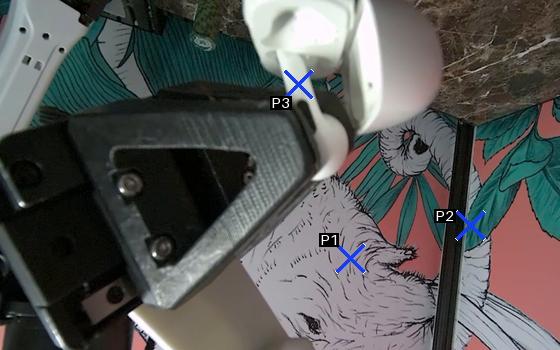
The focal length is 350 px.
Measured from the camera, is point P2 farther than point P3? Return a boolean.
True

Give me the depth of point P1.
Approx. 76.2 cm

